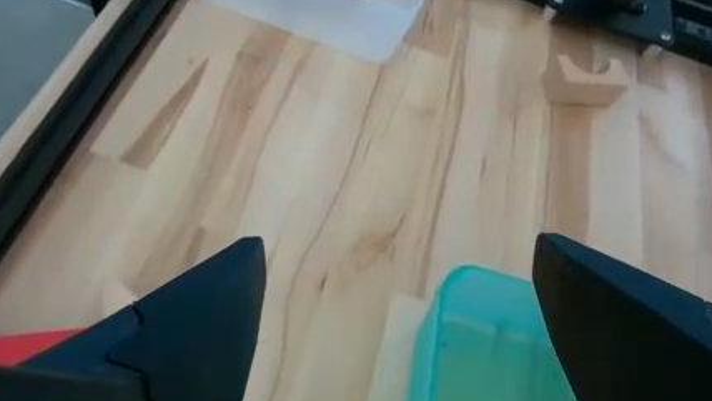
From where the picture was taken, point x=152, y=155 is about 36.1 centimeters away.
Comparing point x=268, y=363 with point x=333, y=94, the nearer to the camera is point x=268, y=363.
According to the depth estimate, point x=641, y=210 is 42.3 centimeters from the camera.
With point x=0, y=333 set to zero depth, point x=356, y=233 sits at 7.1 centimeters.
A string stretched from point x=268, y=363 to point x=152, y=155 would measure 15.8 centimeters.
